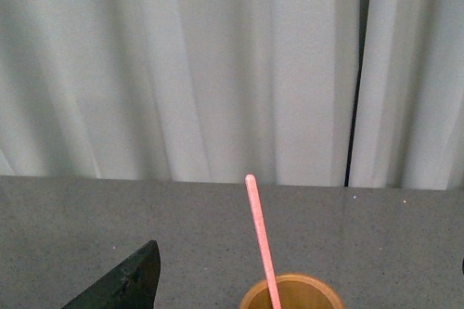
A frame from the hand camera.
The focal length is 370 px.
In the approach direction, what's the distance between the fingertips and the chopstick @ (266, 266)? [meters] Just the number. 0.140
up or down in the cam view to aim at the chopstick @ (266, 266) down
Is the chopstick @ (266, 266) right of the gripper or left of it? left
